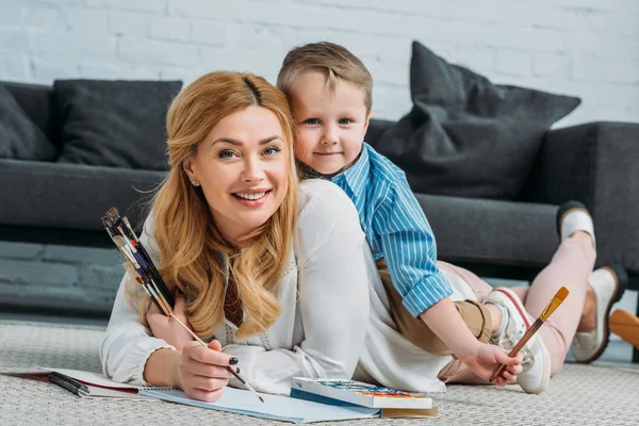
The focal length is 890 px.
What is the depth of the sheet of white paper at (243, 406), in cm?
117.3
